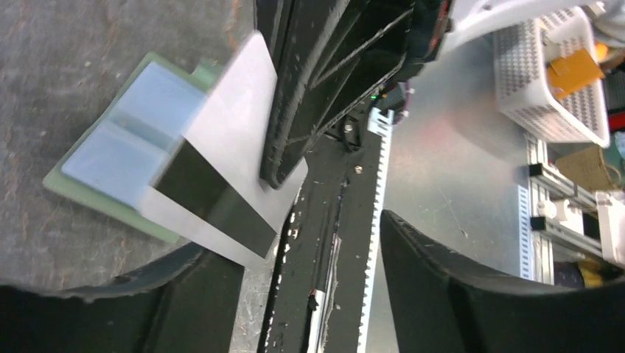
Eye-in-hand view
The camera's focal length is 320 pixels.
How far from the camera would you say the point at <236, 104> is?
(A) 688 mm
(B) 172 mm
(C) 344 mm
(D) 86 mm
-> (D)
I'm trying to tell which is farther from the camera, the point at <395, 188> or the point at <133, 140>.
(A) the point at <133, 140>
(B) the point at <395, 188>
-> (B)
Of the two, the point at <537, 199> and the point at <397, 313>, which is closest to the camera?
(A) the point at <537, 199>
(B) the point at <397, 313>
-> (B)
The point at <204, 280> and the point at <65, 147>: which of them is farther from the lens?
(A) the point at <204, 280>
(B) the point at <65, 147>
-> (B)
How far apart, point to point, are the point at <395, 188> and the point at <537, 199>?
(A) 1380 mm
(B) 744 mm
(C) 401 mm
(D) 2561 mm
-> (C)
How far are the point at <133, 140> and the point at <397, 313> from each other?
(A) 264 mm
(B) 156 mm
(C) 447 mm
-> (A)
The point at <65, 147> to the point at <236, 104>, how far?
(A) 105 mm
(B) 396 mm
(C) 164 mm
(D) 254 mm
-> (D)
